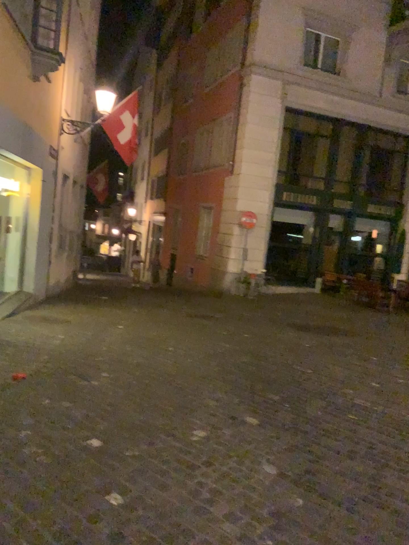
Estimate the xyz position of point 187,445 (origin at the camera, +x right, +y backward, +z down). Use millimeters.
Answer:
(-116, -3248, 1274)

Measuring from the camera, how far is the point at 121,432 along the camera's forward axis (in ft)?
10.9

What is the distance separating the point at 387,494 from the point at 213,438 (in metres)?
1.22

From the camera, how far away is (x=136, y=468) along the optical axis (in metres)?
2.85

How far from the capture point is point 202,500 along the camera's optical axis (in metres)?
2.58

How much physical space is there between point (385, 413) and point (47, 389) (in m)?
3.10

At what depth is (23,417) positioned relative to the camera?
343 centimetres

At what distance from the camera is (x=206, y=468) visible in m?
2.94

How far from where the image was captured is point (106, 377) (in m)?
4.53

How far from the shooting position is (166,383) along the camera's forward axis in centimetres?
455

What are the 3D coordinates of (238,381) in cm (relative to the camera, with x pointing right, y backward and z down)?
(37, -485, 122)

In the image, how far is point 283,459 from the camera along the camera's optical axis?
316 cm

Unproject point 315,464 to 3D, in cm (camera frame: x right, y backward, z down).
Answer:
(77, -314, 136)

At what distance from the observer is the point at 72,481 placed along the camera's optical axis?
8.66 ft
